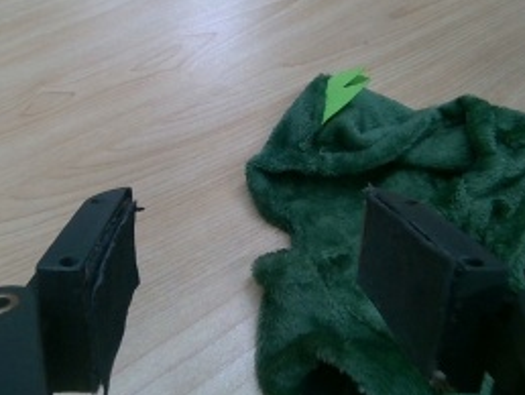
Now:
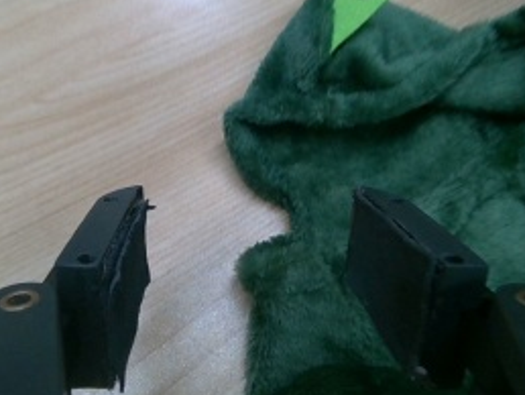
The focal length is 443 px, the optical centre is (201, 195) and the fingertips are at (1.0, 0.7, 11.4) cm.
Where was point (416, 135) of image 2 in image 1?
[384, 184]
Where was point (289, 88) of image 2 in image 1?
[293, 147]
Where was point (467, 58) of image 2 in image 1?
[418, 131]
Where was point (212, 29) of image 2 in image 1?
[238, 103]
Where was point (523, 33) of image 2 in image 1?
[459, 115]
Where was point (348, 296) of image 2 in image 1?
[329, 288]
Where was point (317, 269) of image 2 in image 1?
[308, 268]
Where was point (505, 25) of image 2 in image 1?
[448, 109]
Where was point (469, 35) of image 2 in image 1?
[420, 115]
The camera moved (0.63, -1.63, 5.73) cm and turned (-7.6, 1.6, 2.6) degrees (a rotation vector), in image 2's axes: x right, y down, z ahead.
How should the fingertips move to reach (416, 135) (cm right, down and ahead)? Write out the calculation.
In image 1: (384, 184)
Lens distortion: small
With the camera's turn undone = (384, 184) rotated by (7.6, -1.6, -2.6) degrees = (370, 117)
Disparity in x = 370 − 416 = -46 px
Pixels from centre = 370 − 201 = 169 px
Depth = (focal length × move right − pixels from centre × move ahead) ÷ disparity = (443 × 0.63 − 169 × 5.73) ÷ (-46) = (279.09 − 968.37) ÷ (-46) = -689.28 ÷ (-46) = 15.0 cm
Right of the camera = (x − centre x) × depth ÷ focal length = (416 − 201) × 15.0 ÷ 443 = 7.3 cm
Down from the camera = (y − centre y) × depth ÷ focal length = (135 − 195) × 15.0 ÷ 443 = -2.0 cm
From the fingertips = (right, down, depth) − fingertips = (7.3, -2.0, 15.0) − (1.0, 0.7, 11.4) = (6.3, -2.7, 3.6) cm
Between the fingers? no
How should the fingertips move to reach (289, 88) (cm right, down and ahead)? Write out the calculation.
In image 1: (293, 147)
Lens distortion: small, but the shift is too small to rely on once the turn is undone
Estimated depth ≈ 14.9 cm
Right of the camera = (x − centre x) × depth ÷ focal length = (289 − 201) × 14.9 ÷ 443 = 3.0 cm
Down from the camera = (y − centre y) × depth ÷ focal length = (88 − 195) × 14.9 ÷ 443 = -3.6 cm
From the fingertips = (right, down, depth) − fingertips = (3.0, -3.6, 14.9) − (1.0, 0.7, 11.4) = (2.0, -4.3, 3.5) cm
Between the fingers? no
